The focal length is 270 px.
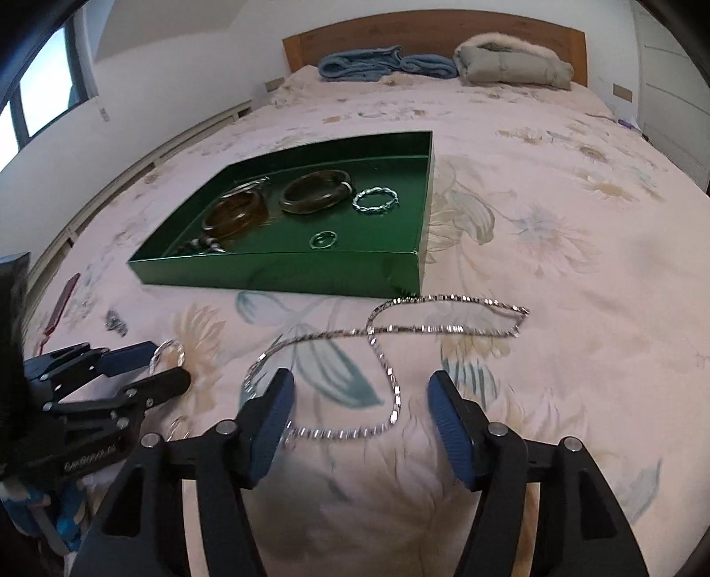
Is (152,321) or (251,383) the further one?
(152,321)

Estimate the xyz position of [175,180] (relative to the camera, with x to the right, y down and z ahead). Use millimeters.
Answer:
(-480, -296, 579)

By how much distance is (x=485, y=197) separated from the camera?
0.208m

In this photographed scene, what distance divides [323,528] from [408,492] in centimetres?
3.8

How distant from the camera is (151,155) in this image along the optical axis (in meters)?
1.090

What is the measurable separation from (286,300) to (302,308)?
1.4cm

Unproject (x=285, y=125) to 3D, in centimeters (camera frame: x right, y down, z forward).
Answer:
(-20.2, -47.1, 67.6)

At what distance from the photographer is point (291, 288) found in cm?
16.8

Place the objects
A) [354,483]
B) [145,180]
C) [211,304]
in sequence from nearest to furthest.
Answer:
[354,483], [211,304], [145,180]

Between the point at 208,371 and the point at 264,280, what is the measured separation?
0.067 m

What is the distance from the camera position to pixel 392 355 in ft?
0.422

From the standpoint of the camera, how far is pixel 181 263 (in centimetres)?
18.7

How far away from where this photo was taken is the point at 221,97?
1410 millimetres

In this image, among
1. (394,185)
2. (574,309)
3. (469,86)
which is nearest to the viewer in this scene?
(574,309)

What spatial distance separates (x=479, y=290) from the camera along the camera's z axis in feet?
0.473

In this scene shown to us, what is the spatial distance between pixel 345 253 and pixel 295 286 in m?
0.045

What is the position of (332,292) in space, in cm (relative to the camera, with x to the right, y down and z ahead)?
(-1.3, 0.2, 16.0)

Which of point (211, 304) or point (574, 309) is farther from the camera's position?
point (211, 304)

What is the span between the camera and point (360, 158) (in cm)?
30.7

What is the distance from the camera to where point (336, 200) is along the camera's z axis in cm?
23.5

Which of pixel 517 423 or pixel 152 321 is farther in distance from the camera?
pixel 152 321

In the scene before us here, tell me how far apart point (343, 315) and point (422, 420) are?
0.071 meters

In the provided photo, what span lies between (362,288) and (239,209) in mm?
203
